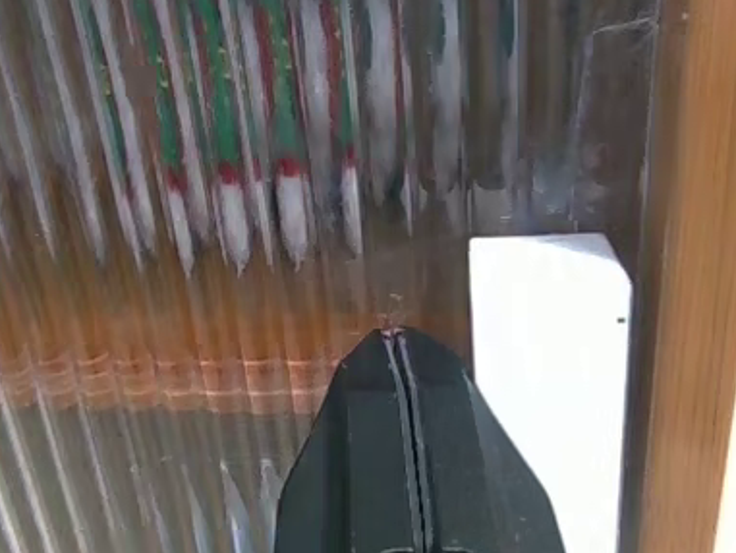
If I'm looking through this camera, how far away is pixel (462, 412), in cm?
About 8.0 cm.
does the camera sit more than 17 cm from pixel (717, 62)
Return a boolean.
False
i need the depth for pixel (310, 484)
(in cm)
About 7.3 cm.
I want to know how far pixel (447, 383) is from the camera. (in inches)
About 3.3 in.
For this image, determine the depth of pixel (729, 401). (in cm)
About 13.3 cm.
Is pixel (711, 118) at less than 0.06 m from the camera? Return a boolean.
False
